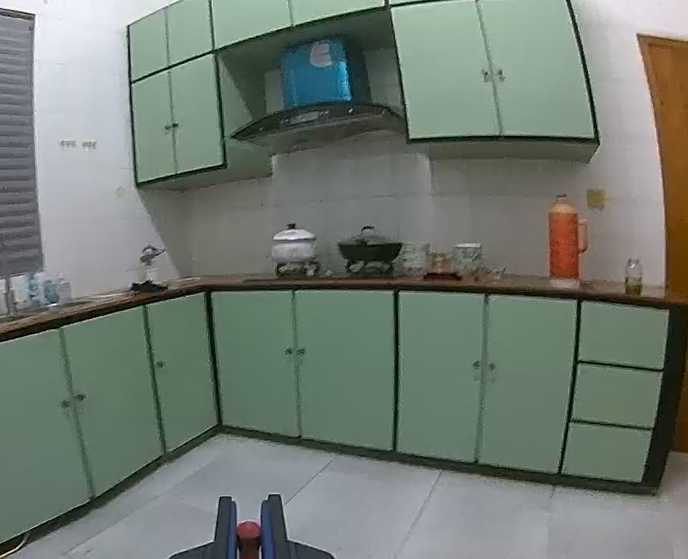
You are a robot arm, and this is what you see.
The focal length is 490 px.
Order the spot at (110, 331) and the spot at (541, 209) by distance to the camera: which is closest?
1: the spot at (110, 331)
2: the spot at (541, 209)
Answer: 1
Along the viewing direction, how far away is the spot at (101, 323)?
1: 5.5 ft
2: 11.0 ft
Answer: 1
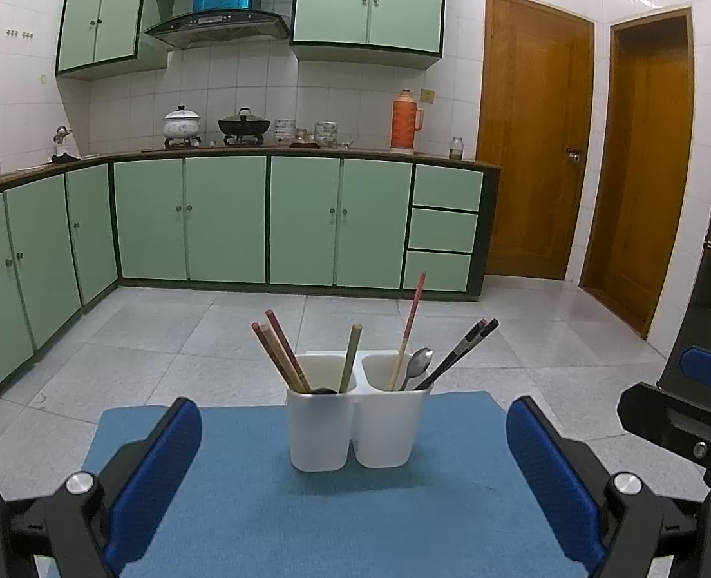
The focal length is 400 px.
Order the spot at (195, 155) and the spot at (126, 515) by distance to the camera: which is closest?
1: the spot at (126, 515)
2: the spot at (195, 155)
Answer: 1
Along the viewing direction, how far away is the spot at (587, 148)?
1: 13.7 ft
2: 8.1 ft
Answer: 2
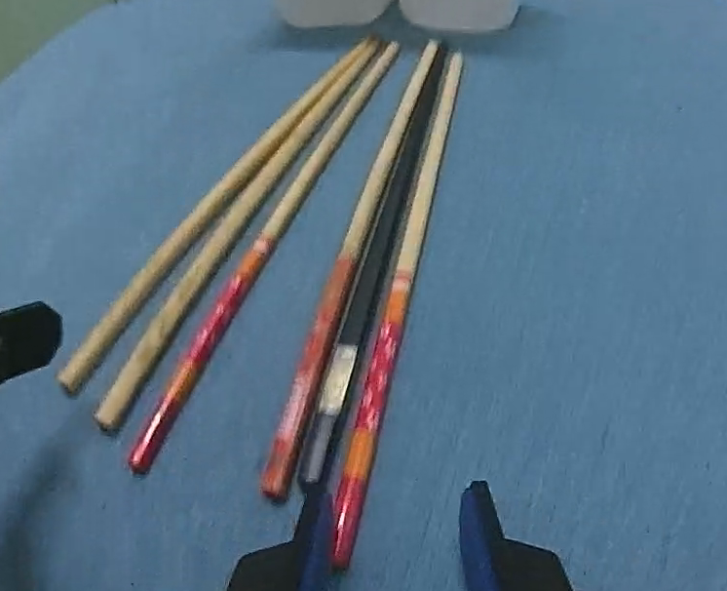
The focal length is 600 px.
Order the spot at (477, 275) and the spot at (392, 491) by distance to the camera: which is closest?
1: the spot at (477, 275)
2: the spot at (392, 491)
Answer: 2
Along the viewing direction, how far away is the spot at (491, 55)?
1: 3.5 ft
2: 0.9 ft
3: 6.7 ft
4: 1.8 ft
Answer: 2
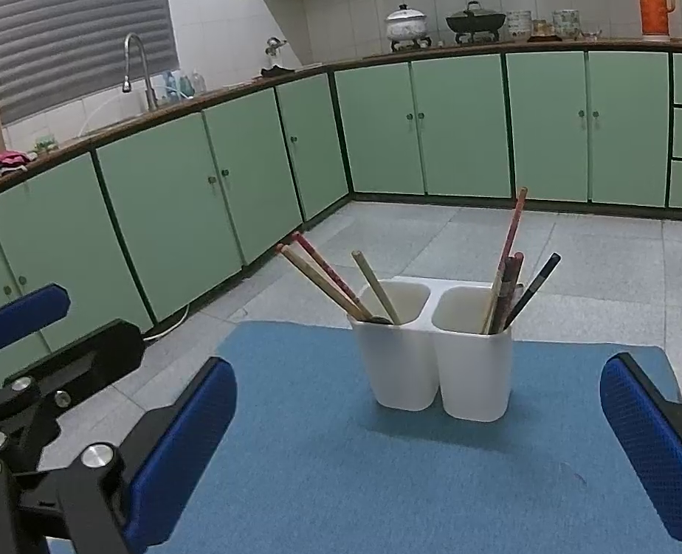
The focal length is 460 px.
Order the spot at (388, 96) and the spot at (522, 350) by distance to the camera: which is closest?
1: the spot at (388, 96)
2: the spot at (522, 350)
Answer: 2
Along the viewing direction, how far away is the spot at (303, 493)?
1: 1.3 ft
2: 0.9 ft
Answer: 1
